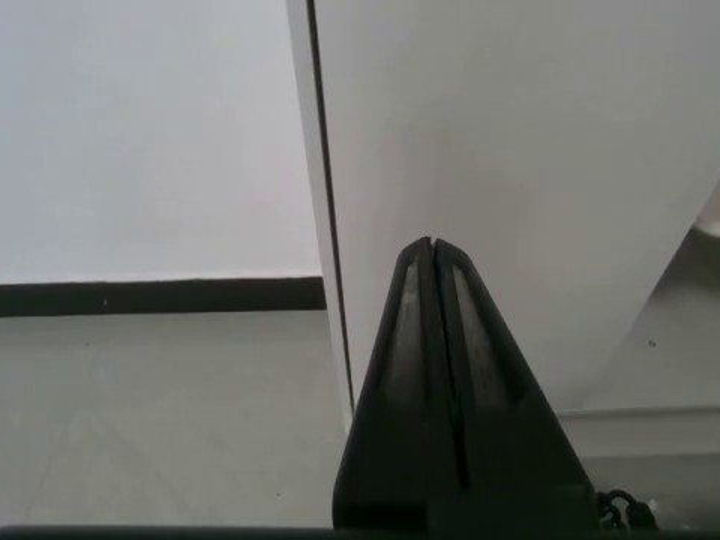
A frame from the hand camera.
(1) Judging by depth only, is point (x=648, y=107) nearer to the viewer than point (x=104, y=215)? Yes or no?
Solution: yes
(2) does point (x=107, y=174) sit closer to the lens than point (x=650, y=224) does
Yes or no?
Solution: no
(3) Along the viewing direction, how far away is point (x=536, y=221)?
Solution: Depth: 11.6 in.
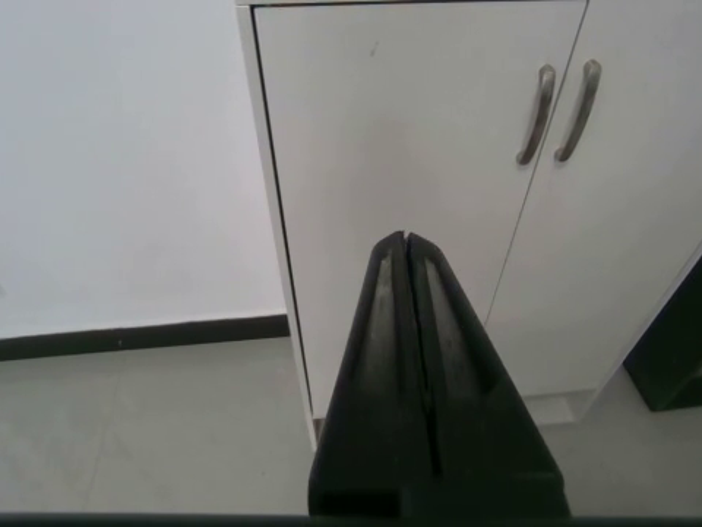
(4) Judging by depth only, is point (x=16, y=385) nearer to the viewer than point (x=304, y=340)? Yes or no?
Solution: no
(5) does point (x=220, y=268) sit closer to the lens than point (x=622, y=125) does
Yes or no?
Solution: no
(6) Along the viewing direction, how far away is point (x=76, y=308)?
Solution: Depth: 34.6 in.
